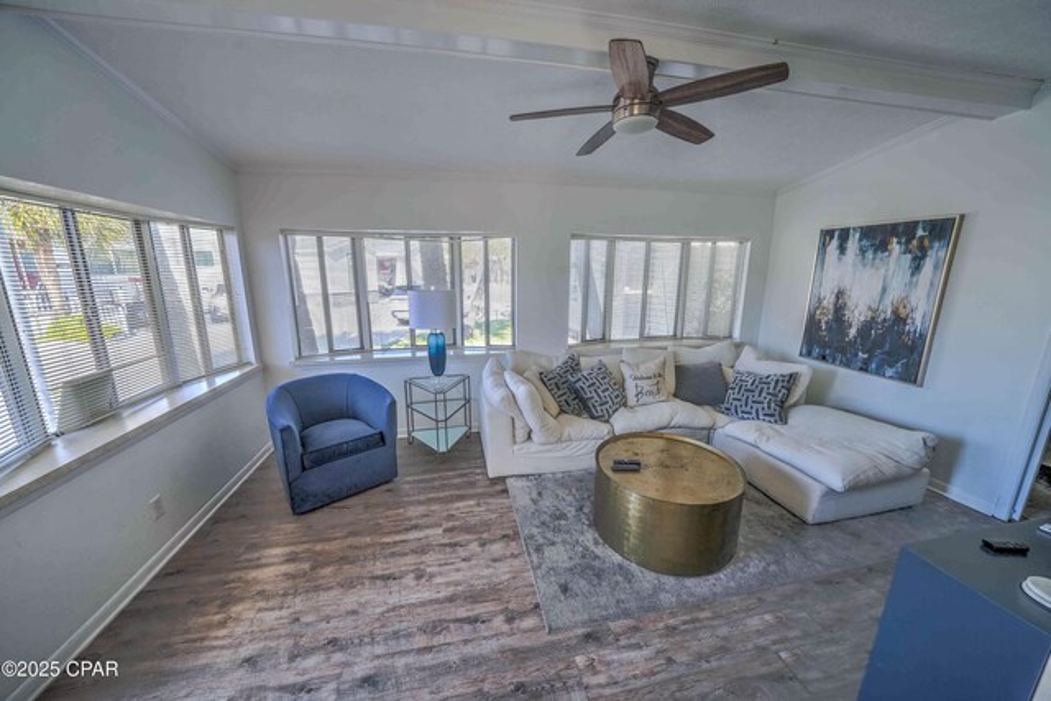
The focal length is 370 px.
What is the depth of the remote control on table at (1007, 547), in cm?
94.4
